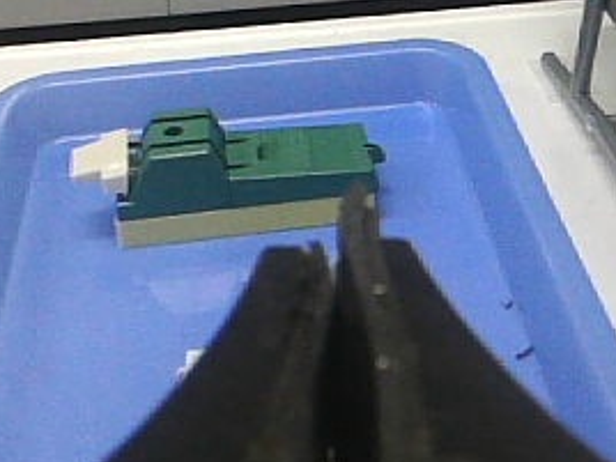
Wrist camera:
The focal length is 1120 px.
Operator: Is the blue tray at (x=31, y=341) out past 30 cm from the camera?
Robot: Yes
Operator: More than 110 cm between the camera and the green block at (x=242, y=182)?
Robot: No
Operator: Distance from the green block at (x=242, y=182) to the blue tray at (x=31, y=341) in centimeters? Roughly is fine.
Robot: Straight line: 11 cm.
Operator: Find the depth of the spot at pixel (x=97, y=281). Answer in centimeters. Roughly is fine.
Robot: It's 51 cm away.
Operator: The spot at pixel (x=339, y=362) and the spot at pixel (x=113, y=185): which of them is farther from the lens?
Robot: Looks like the spot at pixel (x=113, y=185).
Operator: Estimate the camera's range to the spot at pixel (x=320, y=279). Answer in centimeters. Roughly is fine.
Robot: Its depth is about 12 cm.
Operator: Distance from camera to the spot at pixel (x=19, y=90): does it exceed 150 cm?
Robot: No
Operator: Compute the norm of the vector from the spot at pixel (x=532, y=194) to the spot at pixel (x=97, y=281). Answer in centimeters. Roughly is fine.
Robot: Looks like 19 cm.
